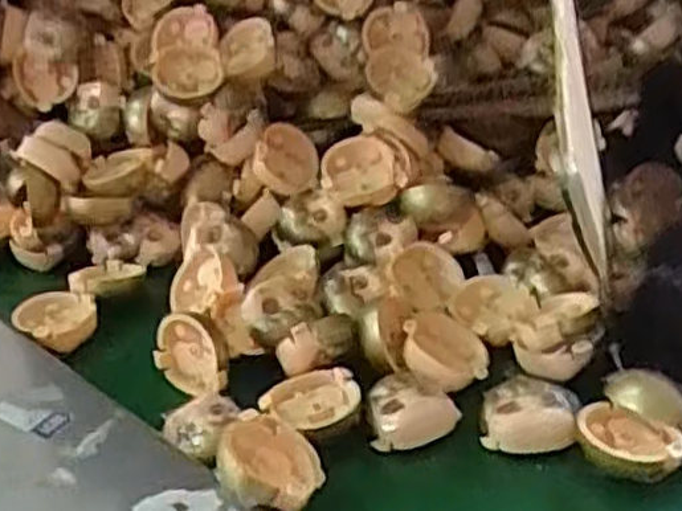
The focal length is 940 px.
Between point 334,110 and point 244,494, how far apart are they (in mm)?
341

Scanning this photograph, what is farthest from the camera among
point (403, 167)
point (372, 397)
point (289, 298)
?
point (403, 167)

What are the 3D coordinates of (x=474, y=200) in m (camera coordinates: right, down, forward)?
(0.087, -0.036, 0.610)

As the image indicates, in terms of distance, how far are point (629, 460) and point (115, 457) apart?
9.64 inches

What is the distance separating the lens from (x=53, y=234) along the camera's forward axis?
64.6cm

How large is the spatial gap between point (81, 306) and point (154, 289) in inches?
1.93

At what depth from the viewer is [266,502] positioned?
0.415m

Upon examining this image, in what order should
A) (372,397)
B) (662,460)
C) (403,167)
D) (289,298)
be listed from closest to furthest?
(662,460) → (372,397) → (289,298) → (403,167)

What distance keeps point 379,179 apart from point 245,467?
257 mm

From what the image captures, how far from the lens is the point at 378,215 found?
61.2cm

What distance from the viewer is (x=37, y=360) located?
521 mm

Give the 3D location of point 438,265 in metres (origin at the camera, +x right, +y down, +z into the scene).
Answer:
(0.062, 0.006, 0.593)

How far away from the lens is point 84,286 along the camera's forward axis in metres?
0.596

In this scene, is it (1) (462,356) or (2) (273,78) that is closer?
(1) (462,356)

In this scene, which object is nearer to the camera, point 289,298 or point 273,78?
point 289,298

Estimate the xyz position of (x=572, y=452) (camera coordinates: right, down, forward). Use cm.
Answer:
(11.7, 9.9, 47.6)

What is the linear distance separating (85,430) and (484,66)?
16.13 inches

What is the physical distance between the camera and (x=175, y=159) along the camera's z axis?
2.093ft

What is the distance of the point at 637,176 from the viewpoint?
0.619 meters

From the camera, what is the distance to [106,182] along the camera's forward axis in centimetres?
63.3

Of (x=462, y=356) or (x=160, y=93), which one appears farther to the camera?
(x=160, y=93)

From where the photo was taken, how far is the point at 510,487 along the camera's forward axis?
461mm

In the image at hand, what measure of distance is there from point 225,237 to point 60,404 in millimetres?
158
